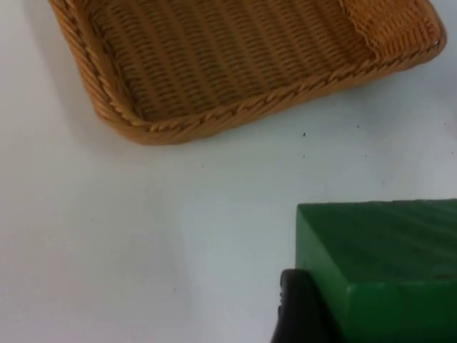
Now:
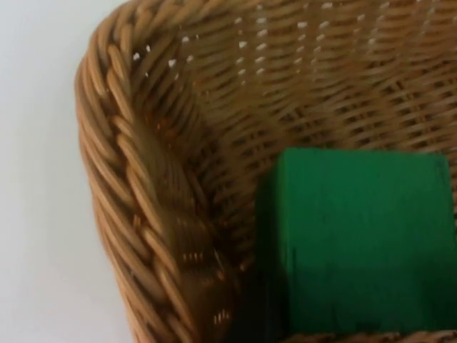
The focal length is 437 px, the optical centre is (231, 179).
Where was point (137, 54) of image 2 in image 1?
out of view
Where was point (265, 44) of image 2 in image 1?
out of view
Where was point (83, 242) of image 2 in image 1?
[39, 53]
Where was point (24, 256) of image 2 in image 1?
[10, 58]
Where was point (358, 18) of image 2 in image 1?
out of view
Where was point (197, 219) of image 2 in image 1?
[92, 29]
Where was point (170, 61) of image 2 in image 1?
out of view
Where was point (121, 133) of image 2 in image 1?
out of view
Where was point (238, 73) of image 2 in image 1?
out of view
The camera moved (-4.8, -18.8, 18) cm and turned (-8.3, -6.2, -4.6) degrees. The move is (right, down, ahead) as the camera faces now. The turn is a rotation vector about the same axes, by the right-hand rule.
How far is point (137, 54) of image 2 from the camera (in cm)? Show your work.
In image 1: out of view, so can't triangulate
Depth ≈ 12.5 cm
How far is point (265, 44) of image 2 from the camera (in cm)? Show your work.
In image 1: out of view, so can't triangulate
Depth ≈ 15.3 cm
